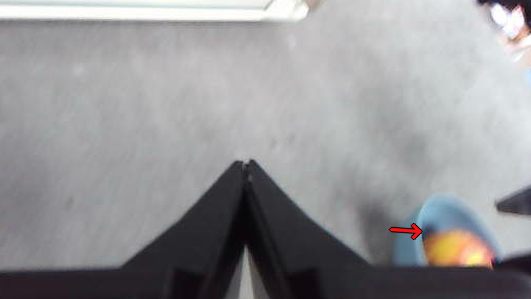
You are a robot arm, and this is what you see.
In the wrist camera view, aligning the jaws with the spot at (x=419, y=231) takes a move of 6 in to the right and 8 in down.
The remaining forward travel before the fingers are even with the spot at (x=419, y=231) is 9 in.
